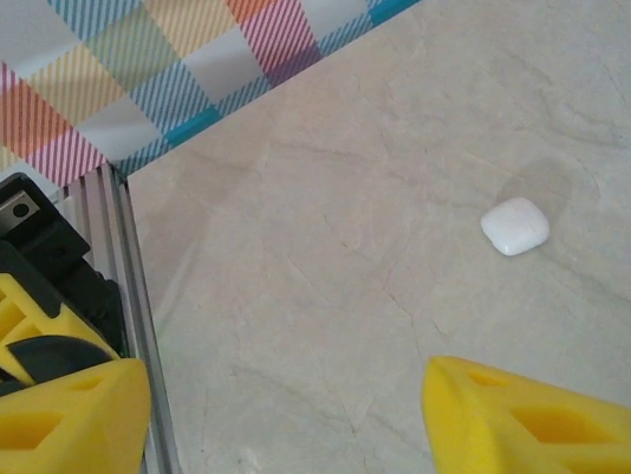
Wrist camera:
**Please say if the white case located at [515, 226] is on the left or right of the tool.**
right

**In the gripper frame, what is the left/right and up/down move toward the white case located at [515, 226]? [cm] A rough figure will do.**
19 right; 11 down

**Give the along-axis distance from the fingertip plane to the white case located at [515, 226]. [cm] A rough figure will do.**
26

